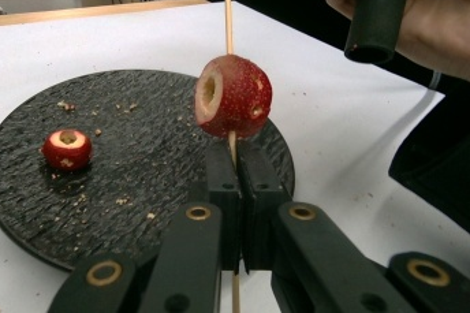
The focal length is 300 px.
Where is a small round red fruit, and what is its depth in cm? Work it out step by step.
Location: (66, 149)
Edge pixels: (41, 150), (90, 150)
Size in pixels = 90 − 41 = 49 px
Actual size ≈ 3.0 cm
Depth = focal length × actual size ÷ size in pixels = 300 × 3.0 ÷ 49 = 18.4 cm
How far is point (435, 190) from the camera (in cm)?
17.0
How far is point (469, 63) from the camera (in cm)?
14.6
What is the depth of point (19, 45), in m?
0.336
